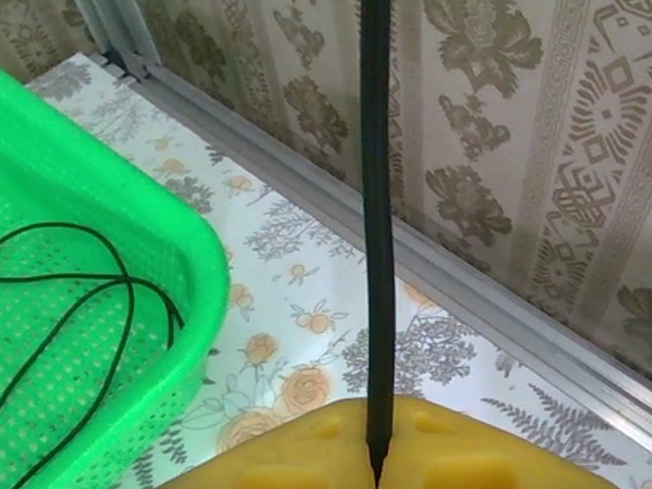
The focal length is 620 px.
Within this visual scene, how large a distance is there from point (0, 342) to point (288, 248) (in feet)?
0.62

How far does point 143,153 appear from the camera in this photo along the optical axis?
1.628 ft

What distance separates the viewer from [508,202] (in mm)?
368

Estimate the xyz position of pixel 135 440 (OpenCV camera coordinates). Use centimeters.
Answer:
(-9.1, 9.3, 31.1)

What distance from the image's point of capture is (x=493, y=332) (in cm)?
38.4

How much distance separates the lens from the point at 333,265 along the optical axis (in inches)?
16.28

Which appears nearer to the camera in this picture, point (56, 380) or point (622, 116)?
point (622, 116)

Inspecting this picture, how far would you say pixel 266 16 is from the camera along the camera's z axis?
1.390ft

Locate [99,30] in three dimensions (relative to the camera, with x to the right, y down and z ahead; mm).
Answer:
(-217, -205, 593)

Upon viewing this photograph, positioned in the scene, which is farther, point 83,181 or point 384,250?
point 83,181

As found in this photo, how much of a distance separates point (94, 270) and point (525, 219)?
28.1cm

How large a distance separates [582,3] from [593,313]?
21.0cm

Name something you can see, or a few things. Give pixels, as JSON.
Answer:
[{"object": "black cable", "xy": [377, 132]}]

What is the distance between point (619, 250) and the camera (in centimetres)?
32.3

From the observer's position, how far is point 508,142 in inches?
13.01

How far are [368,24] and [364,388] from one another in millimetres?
321

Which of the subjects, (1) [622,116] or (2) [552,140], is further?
(2) [552,140]

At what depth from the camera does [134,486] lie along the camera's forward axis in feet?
1.16
